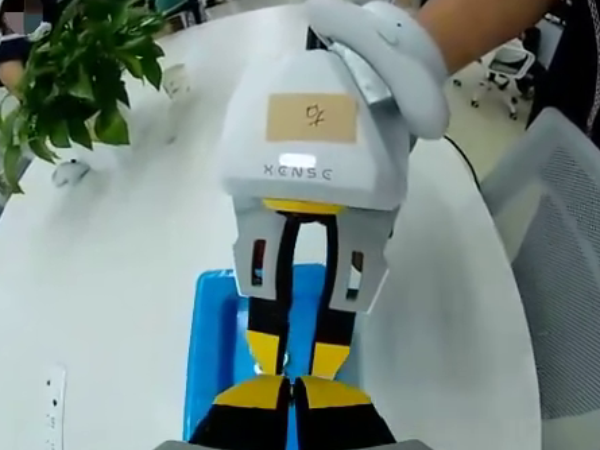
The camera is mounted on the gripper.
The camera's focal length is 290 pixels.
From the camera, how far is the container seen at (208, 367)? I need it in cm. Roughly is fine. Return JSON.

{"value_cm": 22}

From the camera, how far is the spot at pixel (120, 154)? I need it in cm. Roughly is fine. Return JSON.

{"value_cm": 50}

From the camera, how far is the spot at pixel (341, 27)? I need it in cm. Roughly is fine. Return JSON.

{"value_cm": 7}

